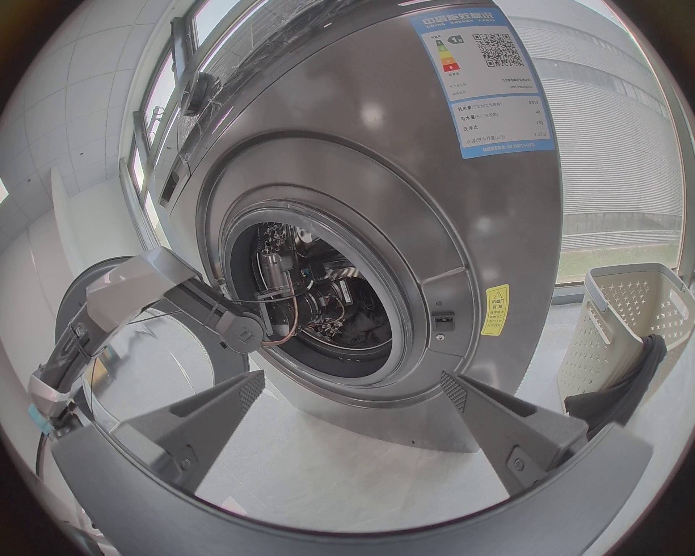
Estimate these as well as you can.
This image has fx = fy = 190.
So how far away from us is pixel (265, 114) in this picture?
Roughly 124 millimeters.
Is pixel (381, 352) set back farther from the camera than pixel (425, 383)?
Yes.
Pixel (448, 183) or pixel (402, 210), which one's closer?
Pixel (448, 183).
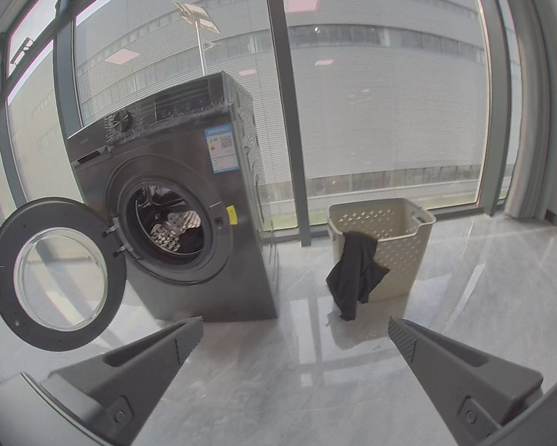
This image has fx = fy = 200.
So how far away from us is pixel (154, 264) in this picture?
Roughly 645 millimeters.
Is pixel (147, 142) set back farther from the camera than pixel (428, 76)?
No.
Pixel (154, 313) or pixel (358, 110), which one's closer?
Pixel (154, 313).
